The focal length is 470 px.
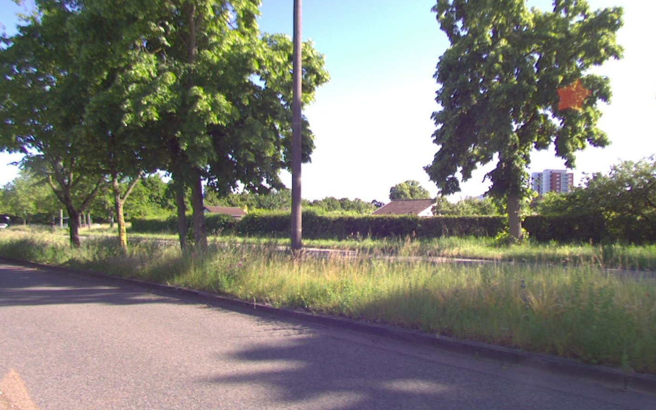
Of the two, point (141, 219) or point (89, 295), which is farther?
point (141, 219)

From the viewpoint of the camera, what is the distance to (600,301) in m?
5.29

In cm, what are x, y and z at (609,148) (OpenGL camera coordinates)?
(1397, 275, -2238)

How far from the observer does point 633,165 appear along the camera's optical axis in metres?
24.9

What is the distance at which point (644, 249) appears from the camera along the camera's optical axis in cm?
1942

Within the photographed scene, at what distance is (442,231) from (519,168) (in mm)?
10615

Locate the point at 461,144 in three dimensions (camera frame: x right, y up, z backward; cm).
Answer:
(673, 296, -2307)

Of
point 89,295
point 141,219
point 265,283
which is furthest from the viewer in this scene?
point 141,219

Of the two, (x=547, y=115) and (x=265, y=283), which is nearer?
(x=265, y=283)

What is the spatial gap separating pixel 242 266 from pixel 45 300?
3995 mm

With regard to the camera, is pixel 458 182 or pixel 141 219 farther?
pixel 141 219

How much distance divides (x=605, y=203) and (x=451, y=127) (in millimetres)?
9946

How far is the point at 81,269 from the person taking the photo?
1414 centimetres

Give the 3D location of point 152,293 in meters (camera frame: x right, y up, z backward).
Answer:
(-3.81, -1.87, -10.43)

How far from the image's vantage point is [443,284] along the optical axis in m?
6.78

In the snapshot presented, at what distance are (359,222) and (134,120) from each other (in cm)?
2693

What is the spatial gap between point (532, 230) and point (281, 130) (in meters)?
19.3

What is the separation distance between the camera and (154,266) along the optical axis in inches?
457

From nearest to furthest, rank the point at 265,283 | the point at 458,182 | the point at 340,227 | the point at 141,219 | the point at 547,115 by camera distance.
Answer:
the point at 265,283 → the point at 458,182 → the point at 547,115 → the point at 340,227 → the point at 141,219

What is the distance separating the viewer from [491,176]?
2223cm

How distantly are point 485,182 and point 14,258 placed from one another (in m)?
20.5

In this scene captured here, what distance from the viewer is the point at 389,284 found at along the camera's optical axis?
6.86 metres

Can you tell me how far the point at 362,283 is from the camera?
7617 mm
